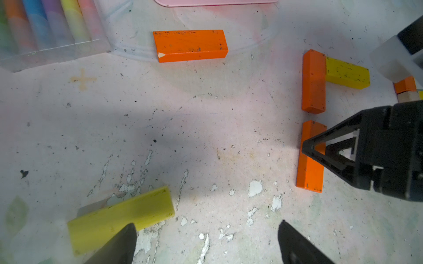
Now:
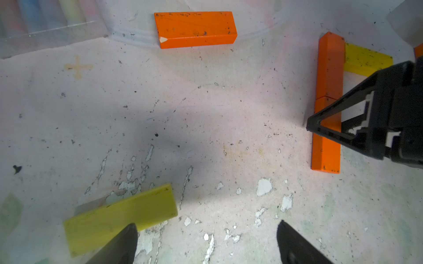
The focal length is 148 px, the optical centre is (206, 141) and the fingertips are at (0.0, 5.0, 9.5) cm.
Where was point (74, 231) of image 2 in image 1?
[77, 231]
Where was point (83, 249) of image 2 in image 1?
[86, 248]
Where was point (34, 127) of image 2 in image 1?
[41, 134]
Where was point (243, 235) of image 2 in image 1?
[236, 234]
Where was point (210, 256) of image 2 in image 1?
[205, 254]
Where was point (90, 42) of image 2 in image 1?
[94, 57]
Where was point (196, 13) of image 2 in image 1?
[191, 31]
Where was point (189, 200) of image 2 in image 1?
[185, 201]
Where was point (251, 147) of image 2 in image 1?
[243, 151]
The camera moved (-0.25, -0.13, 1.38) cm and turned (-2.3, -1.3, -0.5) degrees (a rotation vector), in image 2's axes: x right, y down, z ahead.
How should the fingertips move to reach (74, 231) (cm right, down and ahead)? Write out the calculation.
Same point in image 1: (77, 231)
Lens distortion: small
With the camera's turn undone = (77, 231) rotated by (2.3, 1.3, 0.5) degrees = (85, 220)
Disparity in x = 85 - 74 = 11 px
Pixels from centre = 85 - 206 = -121 px
Depth = (focal length * move right - pixels from centre * move ahead) / disparity = (148 * (-0.25) - (-121) * 1.38) / 11 = (-37 - (-166.98)) / 11 = 129.98 / 11 = 11.8 cm
Right of the camera ~ -10.6 cm
Down from the camera ~ 6.7 cm
Offset = (right, down, depth) - fingertips = (-10.6, 6.7, 11.8) - (0.0, 5.0, 9.5) = (-10.6, 1.7, 2.3) cm
Between the fingers? no
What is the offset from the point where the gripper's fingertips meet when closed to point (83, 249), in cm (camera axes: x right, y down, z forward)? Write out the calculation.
Same point in image 1: (86, 248)
Lens distortion: small
With the camera's turn undone = (86, 248) rotated by (2.3, 1.3, 0.5) degrees = (94, 236)
Disparity in y = 236 - 249 = -13 px
Pixels from centre = 236 - 141 = 95 px
Depth = (focal length * move down - pixels from centre * move ahead) / disparity = (148 * (-0.13) - 95 * 1.38) / (-13) = (-19.24 - 131.1) / (-13) = -150.34 / (-13) = 11.6 cm
Right of the camera ~ -9.7 cm
Down from the camera ~ 8.0 cm
Offset = (right, down, depth) - fingertips = (-9.7, 8.0, 11.6) - (0.0, 5.0, 9.5) = (-9.7, 3.0, 2.1) cm
Between the fingers? no
